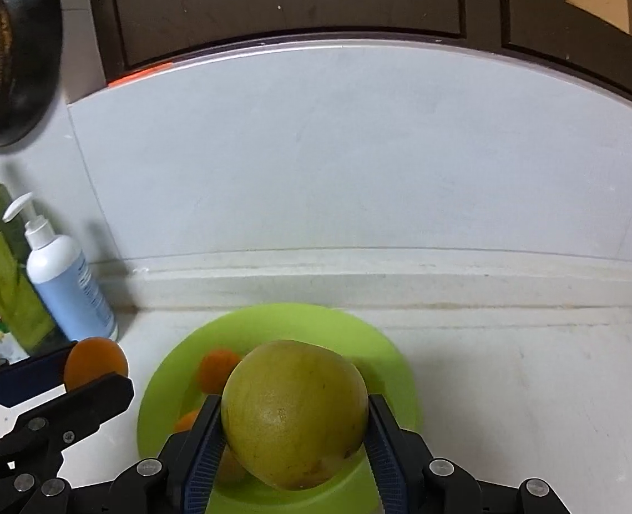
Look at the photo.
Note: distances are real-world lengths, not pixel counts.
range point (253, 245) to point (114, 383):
0.23 meters
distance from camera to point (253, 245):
0.33 meters
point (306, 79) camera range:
0.24 meters
